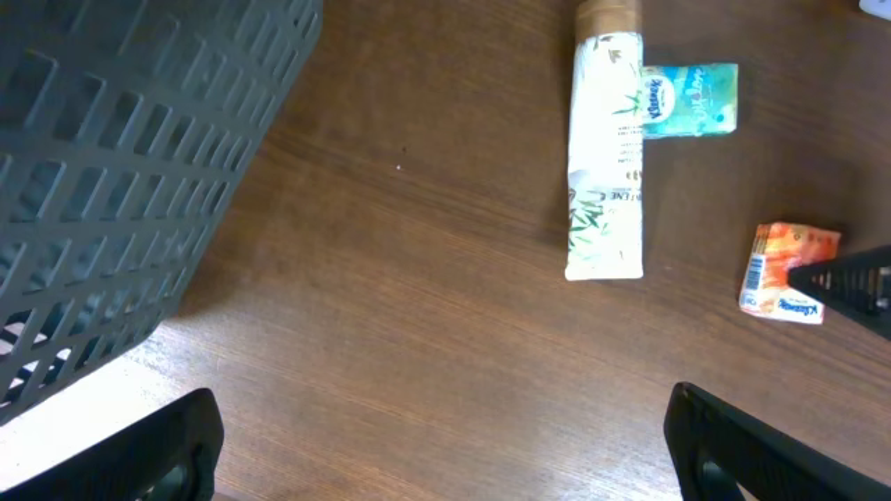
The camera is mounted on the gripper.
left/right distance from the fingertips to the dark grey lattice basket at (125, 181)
left 16.0cm
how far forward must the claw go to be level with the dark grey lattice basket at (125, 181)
roughly 14.5cm
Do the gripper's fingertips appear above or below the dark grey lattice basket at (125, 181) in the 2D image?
below
